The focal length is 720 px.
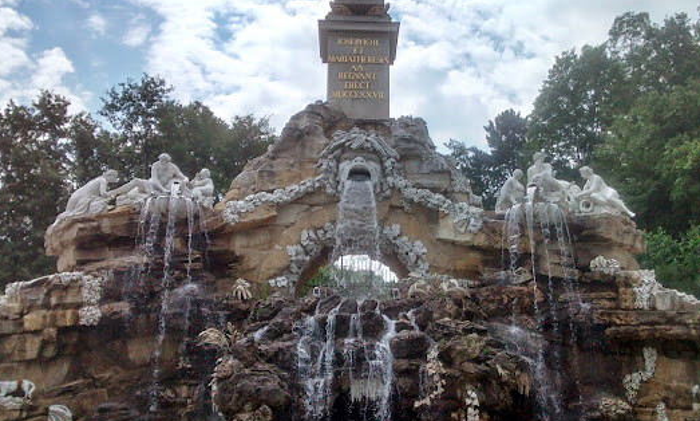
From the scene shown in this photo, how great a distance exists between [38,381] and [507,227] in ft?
26.8

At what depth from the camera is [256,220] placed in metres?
13.5

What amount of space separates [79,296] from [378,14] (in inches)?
368

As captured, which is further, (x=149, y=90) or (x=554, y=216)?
(x=149, y=90)

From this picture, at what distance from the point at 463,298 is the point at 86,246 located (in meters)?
6.72

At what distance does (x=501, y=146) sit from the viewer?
31.0 m

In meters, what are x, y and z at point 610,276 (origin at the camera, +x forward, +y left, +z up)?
(11.92, -4.37, -1.11)

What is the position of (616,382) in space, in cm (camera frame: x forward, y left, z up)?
(1112, -416, -268)

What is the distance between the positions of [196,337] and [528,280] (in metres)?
5.48

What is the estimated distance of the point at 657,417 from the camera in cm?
1038

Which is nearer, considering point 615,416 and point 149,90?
point 615,416

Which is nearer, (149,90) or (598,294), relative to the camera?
(598,294)

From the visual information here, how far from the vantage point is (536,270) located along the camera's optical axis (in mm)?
12459

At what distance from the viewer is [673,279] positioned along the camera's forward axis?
60.8 ft

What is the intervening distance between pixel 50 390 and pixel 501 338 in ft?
22.1

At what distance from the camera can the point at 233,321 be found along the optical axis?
1173 cm

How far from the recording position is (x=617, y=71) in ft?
87.9

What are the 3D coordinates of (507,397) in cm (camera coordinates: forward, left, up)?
(877, -193, -228)

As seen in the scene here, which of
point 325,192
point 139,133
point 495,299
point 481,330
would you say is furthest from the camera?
point 139,133

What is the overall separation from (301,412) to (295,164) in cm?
650

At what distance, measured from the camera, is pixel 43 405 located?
34.3 ft

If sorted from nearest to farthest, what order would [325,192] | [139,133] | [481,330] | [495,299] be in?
1. [481,330]
2. [495,299]
3. [325,192]
4. [139,133]

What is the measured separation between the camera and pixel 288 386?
9032 mm
